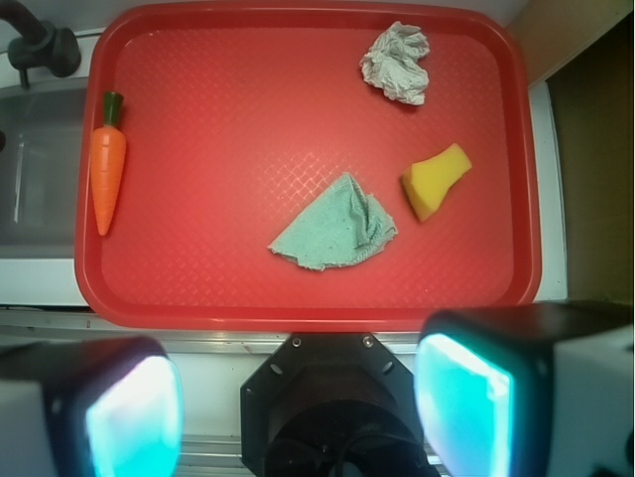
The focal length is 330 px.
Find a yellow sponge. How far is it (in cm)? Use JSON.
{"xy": [435, 182], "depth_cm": 26.8}
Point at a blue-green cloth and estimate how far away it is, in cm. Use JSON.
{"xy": [337, 227], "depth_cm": 28.4}
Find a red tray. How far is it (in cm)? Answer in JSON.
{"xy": [299, 313], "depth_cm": 28.1}
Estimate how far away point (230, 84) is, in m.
0.306
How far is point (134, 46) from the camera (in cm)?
31.0
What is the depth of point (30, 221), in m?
0.305
